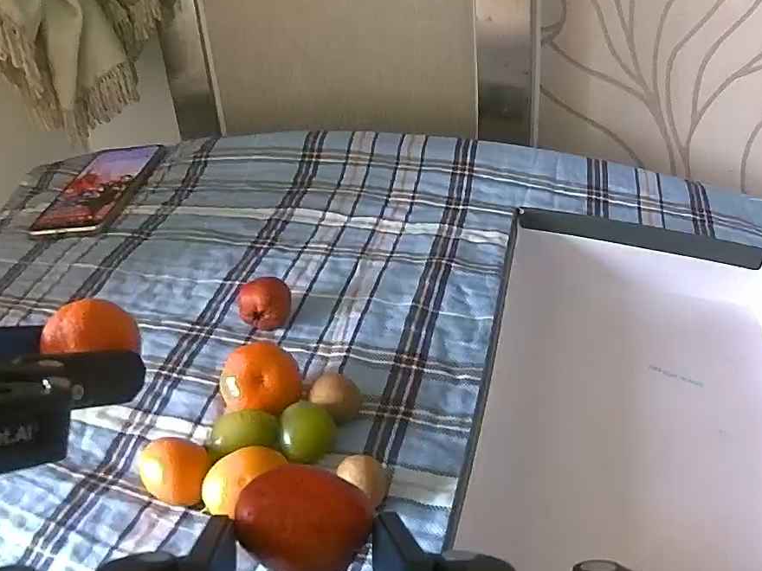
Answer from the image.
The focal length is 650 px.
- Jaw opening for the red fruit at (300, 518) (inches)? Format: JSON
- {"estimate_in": 1.1}
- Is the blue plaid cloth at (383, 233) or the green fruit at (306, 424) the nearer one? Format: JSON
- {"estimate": "green fruit"}
